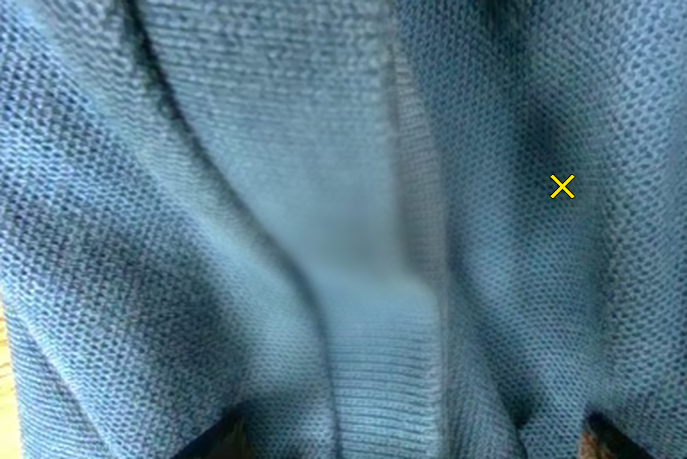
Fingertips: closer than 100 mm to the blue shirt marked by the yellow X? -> Yes.
